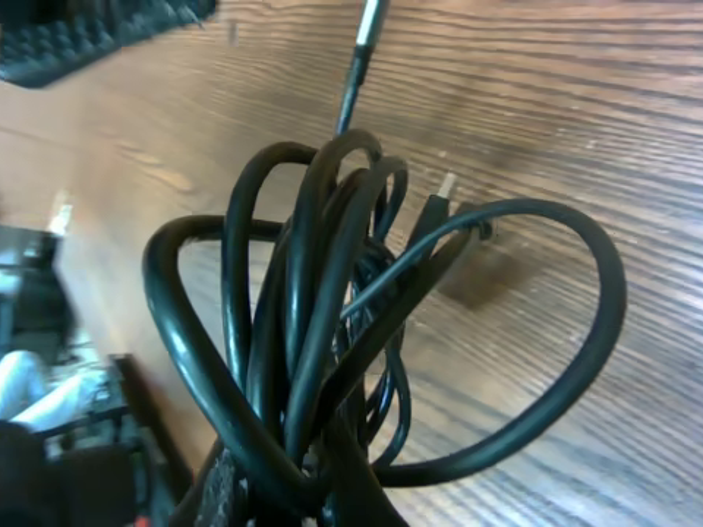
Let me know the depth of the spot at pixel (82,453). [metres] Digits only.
0.338

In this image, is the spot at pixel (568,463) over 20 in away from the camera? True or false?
false

